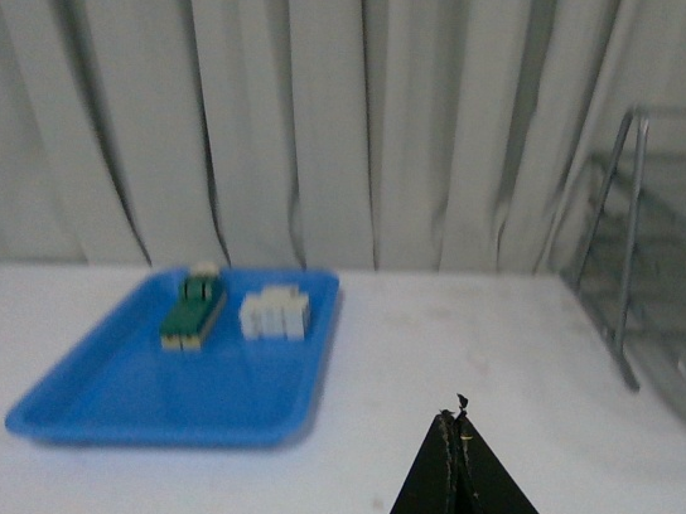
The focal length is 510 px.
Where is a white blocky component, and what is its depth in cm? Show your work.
Pixel: (274, 314)
Edges: (240, 313), (309, 313)
Span in pixels = 309 - 240 = 69 px
Real span ≈ 8.0 cm
Depth = focal length × real span / span in pixels = 510 × 8.0 / 69 = 59.1 cm
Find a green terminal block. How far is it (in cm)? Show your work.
Pixel: (189, 320)
Edges: (177, 305), (213, 322)
Span in pixels = √((213 - 177)² + (322 - 305)²) = 40 px
Real span ≈ 4.8 cm
Depth = focal length × real span / span in pixels = 510 × 4.8 / 40 = 61.2 cm
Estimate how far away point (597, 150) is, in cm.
64.7
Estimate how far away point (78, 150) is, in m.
0.646
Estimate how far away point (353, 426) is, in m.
0.473
